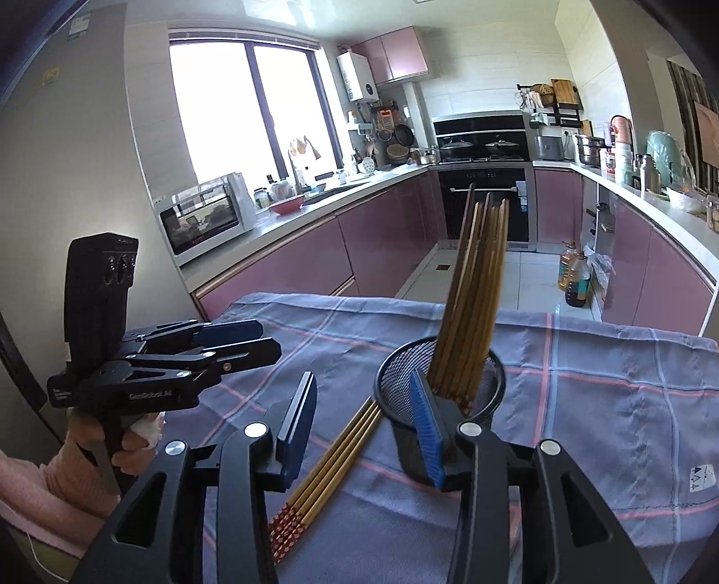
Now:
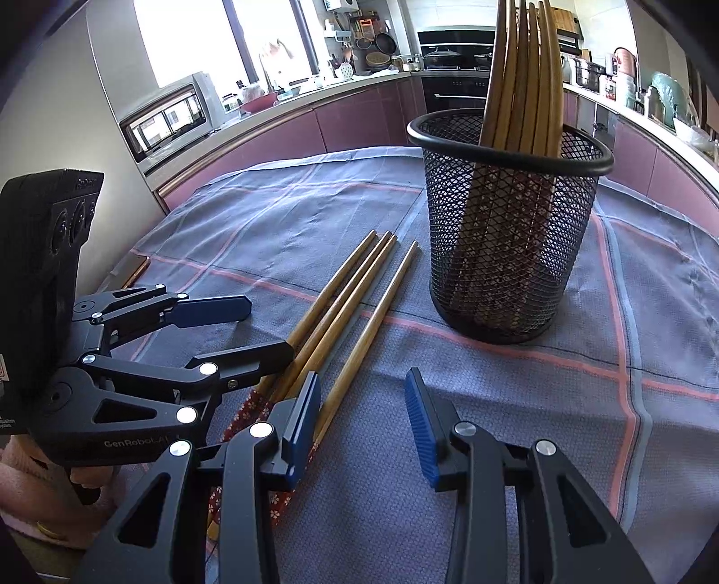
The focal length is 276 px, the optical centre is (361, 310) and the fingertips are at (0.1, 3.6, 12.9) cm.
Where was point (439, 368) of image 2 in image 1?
[393, 497]
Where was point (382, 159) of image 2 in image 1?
[384, 315]
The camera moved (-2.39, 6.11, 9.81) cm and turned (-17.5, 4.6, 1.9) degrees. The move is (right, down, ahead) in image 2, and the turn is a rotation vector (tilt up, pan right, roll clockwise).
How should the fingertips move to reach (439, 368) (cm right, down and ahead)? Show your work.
Same point in image 1: (393, 497)
Lens distortion: too large to triangulate
Estimated depth: about 12.6 cm
Right of the camera = (x - centre x) * depth / focal length = (439 - 361) * 12.6 / 276 = 3.6 cm
Down from the camera = (y - centre y) * depth / focal length = (368 - 310) * 12.6 / 276 = 2.6 cm
From the fingertips = (right, down, depth) - fingertips = (3.6, 2.6, 12.6) - (0.1, 3.6, 12.9) = (3.5, -1.0, -0.3) cm
If I closed now, would that point be between the fingertips? maybe
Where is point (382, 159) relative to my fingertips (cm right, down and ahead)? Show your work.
Same point in image 1: (384, 315)
Lens distortion: too large to triangulate
Estimated depth: about 28.3 cm
Right of the camera: about 2.4 cm
Down from the camera: about -17.5 cm
From the fingertips = (right, down, depth) - fingertips = (2.4, -17.5, 28.3) - (0.1, 3.6, 12.9) = (2.3, -21.1, 15.4) cm
If I closed now, would that point be between the fingertips? no
